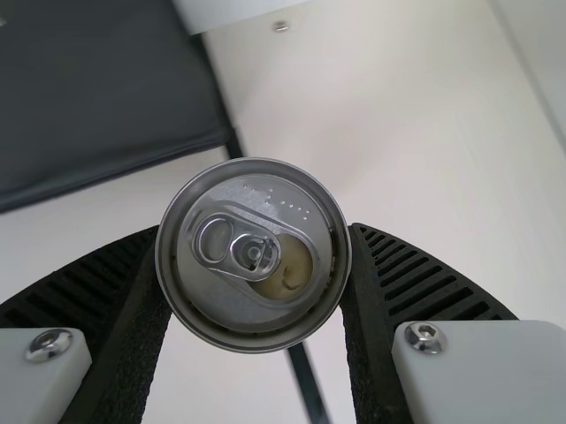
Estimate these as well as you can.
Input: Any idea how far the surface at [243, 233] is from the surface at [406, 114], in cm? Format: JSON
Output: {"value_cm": 29.7}
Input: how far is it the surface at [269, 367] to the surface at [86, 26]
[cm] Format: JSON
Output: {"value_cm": 27.6}
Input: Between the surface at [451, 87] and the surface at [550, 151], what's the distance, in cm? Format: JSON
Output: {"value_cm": 11.3}
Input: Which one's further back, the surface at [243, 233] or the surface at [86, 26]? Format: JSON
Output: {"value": "surface at [86, 26]"}
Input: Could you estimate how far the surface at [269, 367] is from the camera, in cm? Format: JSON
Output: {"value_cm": 30.1}
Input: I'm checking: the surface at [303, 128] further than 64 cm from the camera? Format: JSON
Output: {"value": false}
